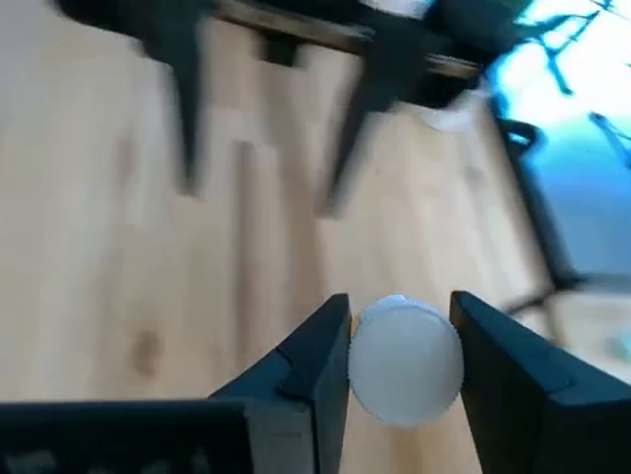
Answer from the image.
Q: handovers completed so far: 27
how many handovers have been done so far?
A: 27 handovers have been completed so far.
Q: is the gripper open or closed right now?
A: closed on something
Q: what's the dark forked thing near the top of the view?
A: it looks like another robot gripper with two dark fingers, though it's blurry.
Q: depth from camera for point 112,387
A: 31.2 centimetres
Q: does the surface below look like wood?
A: yes, it does
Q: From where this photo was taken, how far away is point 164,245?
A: 37.4 centimetres
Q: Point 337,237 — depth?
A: 44.4 centimetres
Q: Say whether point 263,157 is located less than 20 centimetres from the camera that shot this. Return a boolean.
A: False
